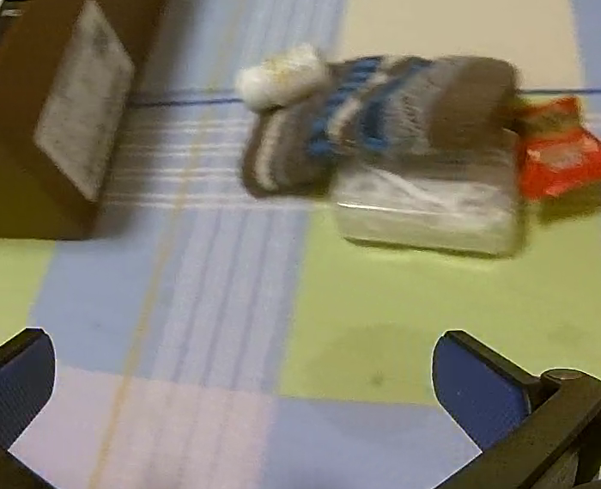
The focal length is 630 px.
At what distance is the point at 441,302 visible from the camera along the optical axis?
0.931ft

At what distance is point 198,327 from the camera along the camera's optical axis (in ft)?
0.991

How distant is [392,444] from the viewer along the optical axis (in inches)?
10.06

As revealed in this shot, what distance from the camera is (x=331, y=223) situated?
0.316m

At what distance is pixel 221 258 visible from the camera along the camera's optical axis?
0.320 m

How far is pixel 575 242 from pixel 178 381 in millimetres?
195

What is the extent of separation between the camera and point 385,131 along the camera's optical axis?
10.67 inches

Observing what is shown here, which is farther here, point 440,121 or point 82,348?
point 82,348

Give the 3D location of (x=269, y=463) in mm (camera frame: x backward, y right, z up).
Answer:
(-262, -12, -93)

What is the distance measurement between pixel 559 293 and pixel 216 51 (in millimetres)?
257

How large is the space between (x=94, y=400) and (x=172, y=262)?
8.1 centimetres

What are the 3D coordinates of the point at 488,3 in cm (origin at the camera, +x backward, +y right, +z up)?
(-36.7, 11.9, 14.6)

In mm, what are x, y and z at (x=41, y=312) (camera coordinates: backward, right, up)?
(-325, -138, -38)

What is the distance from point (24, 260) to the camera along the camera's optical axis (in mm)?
344

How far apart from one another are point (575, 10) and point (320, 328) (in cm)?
24.6

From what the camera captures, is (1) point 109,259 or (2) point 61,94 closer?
(2) point 61,94

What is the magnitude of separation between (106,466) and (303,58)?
8.79 inches

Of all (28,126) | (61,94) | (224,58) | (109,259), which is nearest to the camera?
(28,126)

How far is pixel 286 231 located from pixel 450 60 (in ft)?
0.392

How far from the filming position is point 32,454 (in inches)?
11.13

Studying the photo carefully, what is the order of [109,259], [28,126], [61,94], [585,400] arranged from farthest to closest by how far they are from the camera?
[109,259] > [61,94] > [28,126] > [585,400]

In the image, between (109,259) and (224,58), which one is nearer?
(109,259)

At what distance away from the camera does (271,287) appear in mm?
306
